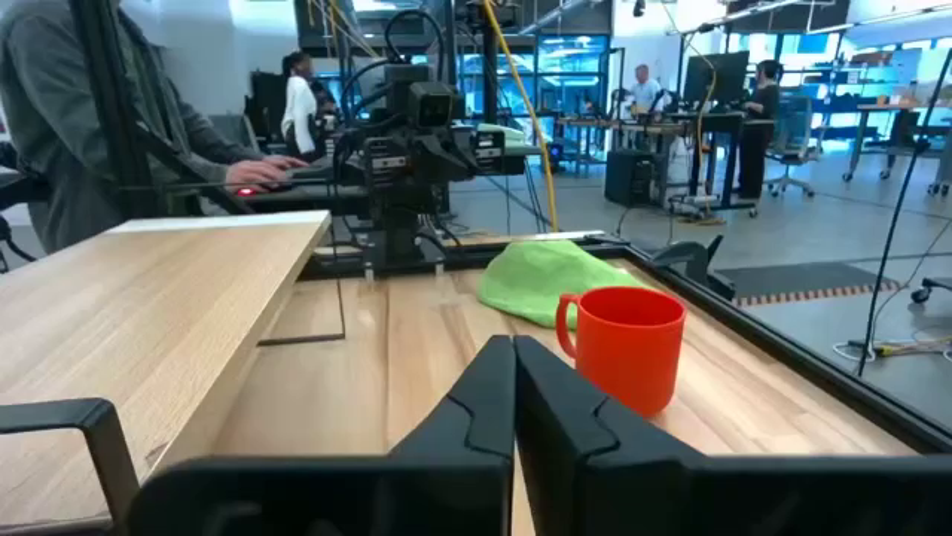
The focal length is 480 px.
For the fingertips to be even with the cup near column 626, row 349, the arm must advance 23 centimeters.
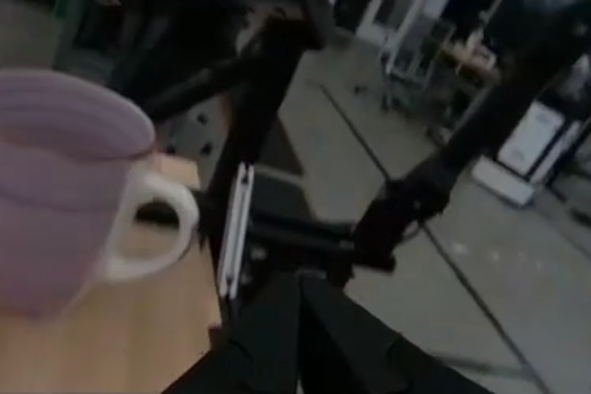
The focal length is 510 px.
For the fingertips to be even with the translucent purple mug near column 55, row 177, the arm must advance 11 centimeters.
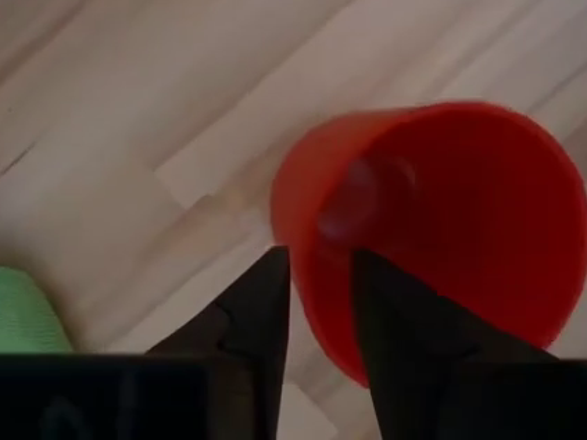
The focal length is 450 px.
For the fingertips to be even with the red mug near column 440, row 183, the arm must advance 6 centimeters.
